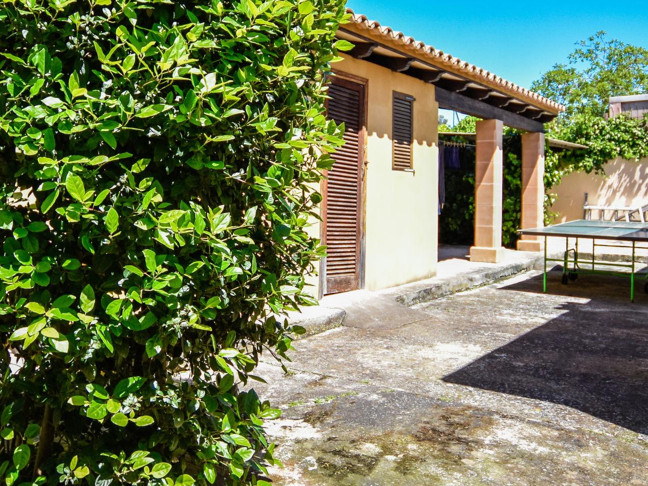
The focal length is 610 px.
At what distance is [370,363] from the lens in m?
5.59

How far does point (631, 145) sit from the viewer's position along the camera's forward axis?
59.8ft

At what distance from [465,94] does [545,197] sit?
6973 mm

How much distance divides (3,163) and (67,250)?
411 millimetres

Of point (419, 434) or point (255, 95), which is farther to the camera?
point (419, 434)

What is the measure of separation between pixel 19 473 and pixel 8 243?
0.97m

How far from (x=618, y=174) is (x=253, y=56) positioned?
18658 mm

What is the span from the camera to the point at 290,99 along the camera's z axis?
2432 mm

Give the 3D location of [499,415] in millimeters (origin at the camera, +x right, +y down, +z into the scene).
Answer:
(1157, 1142, 4285)

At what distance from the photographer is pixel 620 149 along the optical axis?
60.1 feet

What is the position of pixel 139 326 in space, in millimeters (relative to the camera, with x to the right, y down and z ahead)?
(-624, 280, 2037)

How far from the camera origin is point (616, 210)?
18400 mm

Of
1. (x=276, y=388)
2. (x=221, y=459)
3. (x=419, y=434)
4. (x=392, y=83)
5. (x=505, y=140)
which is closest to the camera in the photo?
(x=221, y=459)

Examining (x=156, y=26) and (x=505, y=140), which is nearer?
(x=156, y=26)

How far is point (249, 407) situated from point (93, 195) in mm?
1123

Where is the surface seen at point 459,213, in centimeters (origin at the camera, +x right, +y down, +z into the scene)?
(340, -79, 1587)

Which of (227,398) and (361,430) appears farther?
(361,430)

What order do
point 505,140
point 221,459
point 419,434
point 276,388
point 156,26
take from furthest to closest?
point 505,140 > point 276,388 > point 419,434 > point 221,459 > point 156,26

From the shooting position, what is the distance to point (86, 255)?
7.17 ft

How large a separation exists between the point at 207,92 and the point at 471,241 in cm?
1462

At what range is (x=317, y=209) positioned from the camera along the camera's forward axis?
24.5 ft

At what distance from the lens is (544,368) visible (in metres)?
5.63

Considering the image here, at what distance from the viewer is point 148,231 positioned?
6.67 ft
